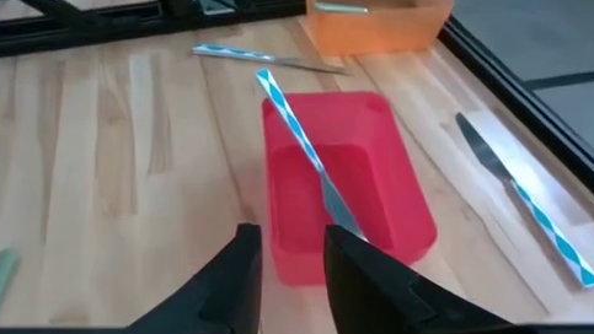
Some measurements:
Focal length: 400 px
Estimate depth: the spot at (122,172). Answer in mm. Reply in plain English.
The camera sees the spot at (122,172) at a depth of 412 mm.
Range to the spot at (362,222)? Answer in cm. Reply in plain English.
The spot at (362,222) lies at roughly 38.7 cm from the camera.
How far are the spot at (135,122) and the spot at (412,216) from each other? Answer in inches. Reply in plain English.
A string stretched from the spot at (135,122) to the spot at (412,216) would measure 12.9 in.
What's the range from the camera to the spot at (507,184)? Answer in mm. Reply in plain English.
Seen from the camera, the spot at (507,184) lies at a depth of 427 mm.
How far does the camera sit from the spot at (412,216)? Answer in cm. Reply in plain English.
The spot at (412,216) lies at roughly 34.2 cm from the camera.
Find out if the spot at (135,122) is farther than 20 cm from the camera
yes
